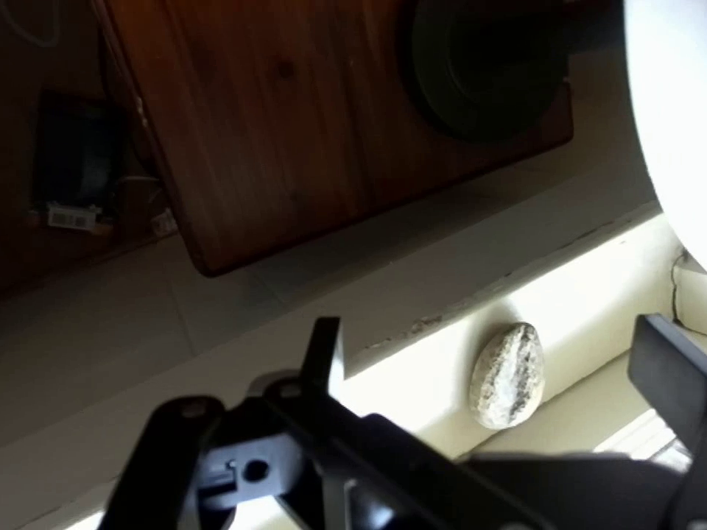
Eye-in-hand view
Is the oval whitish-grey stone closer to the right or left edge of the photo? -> right
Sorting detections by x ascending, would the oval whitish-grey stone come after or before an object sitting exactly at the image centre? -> after
